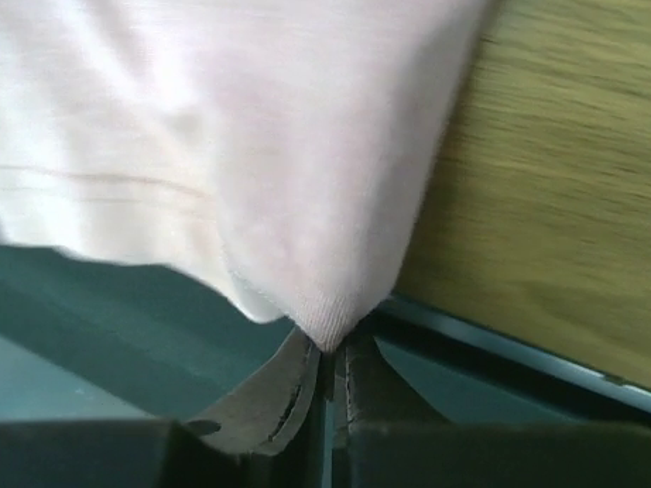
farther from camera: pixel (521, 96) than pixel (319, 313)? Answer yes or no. No
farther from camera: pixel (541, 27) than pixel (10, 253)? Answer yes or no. No
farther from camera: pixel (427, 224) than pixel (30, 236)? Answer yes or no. No
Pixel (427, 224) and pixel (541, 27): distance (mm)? 50
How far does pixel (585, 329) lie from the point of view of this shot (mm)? 121
